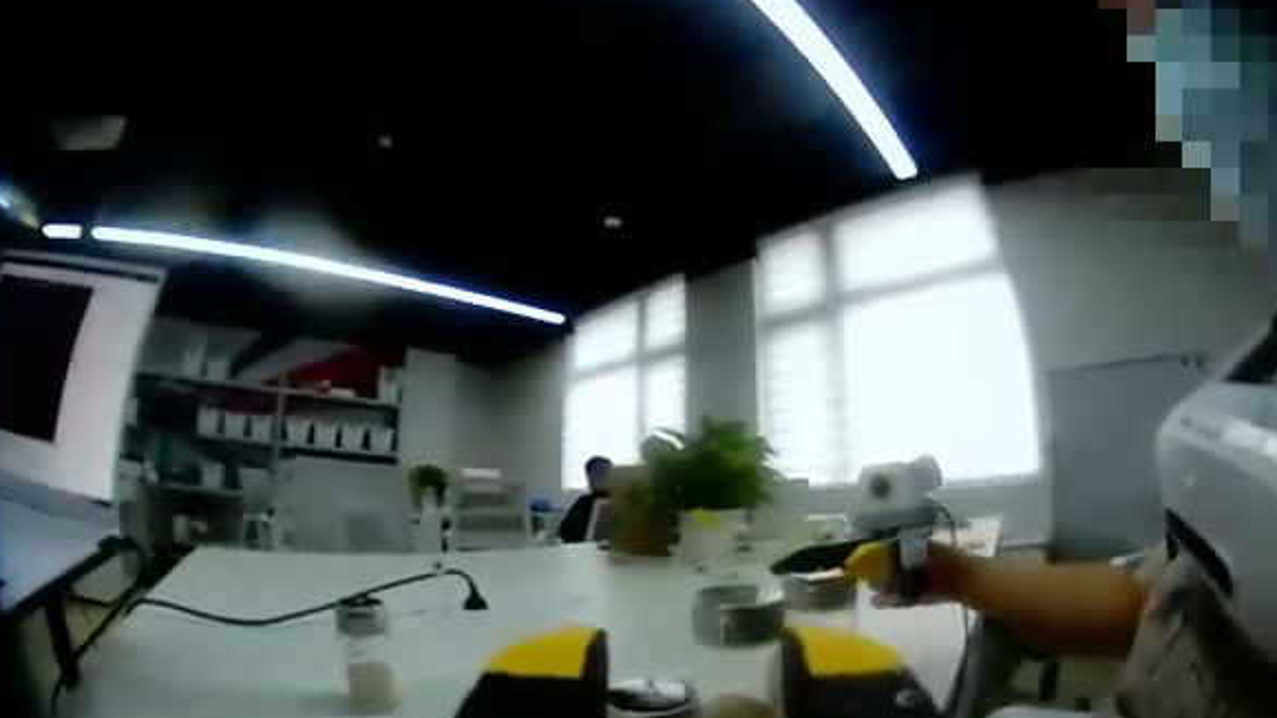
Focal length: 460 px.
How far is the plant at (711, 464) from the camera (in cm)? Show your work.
Actual span: about 31.7 cm
Opposite edges: (649, 469), (770, 460)
Apparent span = sqrt((770 - 649)^2 + (469 - 460)^2) = 121 px
Distance = focal length * actual span / apparent span = 460 * 31.7 / 121 = 120.5 cm
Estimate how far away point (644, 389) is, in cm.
388.1
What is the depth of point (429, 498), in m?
2.841
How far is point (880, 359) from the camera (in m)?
2.556
